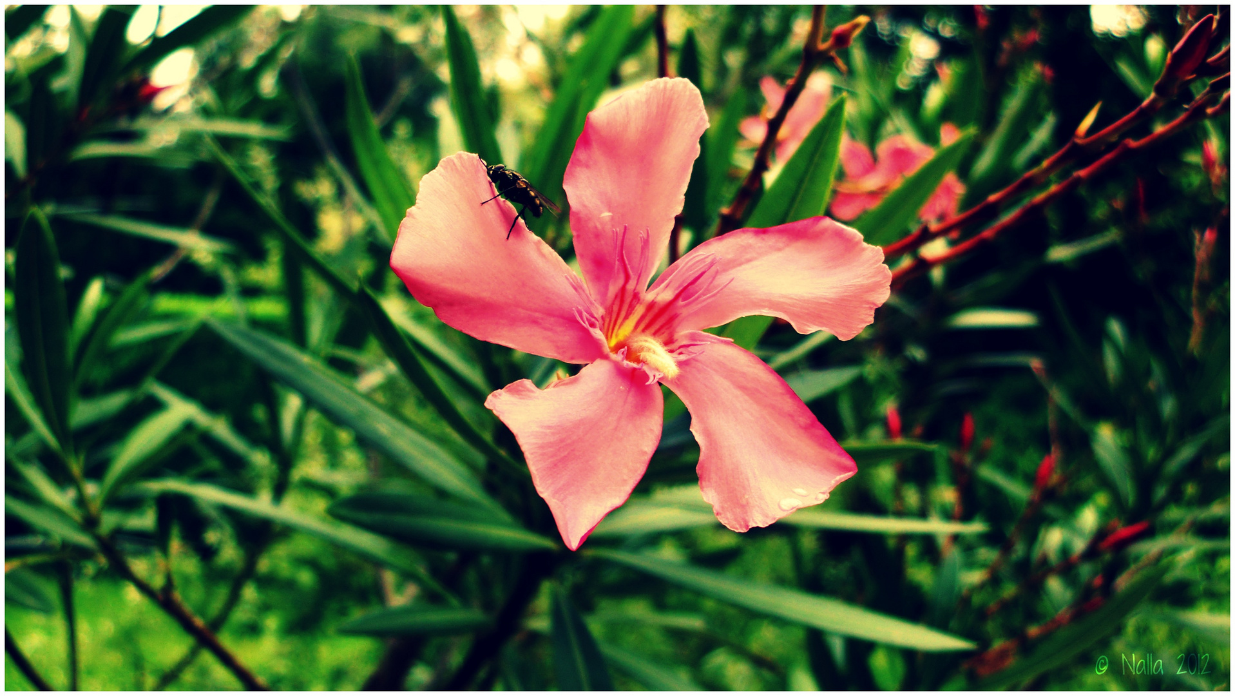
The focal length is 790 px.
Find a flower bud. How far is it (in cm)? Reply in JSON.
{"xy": [1187, 55], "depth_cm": 7.9}
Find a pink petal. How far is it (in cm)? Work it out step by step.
Position in the image: (778, 278)
Edges: (652, 286), (890, 273)
Apparent span = √((890 − 652)² + (286 − 273)²) = 238 px
Physical span ≈ 2.4 cm
Distance = focal length × physical span / apparent span = 790 × 2.4 / 238 = 8.0 cm
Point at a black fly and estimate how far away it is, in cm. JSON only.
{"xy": [518, 193], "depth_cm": 7.5}
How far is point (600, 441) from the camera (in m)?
0.072
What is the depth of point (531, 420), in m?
0.070
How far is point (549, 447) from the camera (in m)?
0.070
